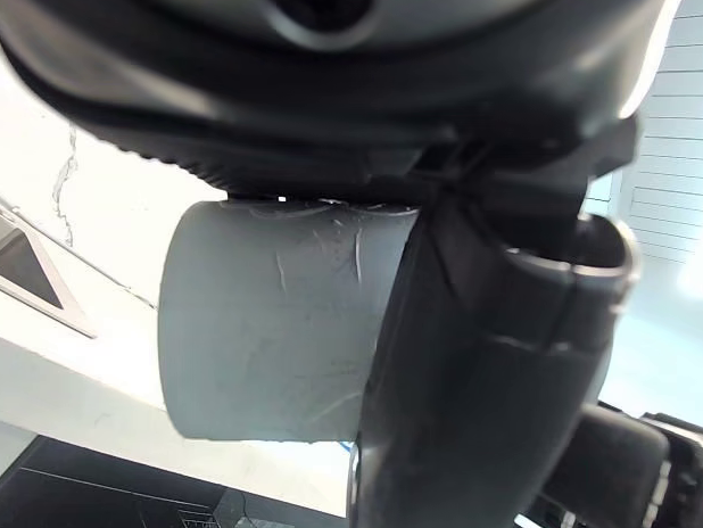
1. I'm checking: the spot at pixel (658, 468) further than 5cm from the camera?
Yes
2. Out of the spot at pixel (652, 510) and the spot at pixel (5, 312), which is closer in?
The spot at pixel (652, 510)
3. What's the camera's distance to the spot at pixel (563, 46)? Use cm.
Approximately 4.5cm
4. which of the spot at pixel (676, 189) and the spot at pixel (465, 438) does the camera see from farther away
The spot at pixel (676, 189)
5. Depth of the spot at pixel (198, 295) from the viewer? Use cm.
Approximately 7.7cm
6. Measure the spot at pixel (198, 295) to the spot at pixel (5, 312), straight line. Use cm.
Approximately 21.9cm
7. Distance from the spot at pixel (563, 46) to the spot at pixel (652, 510)? Use cm.
Approximately 15.7cm
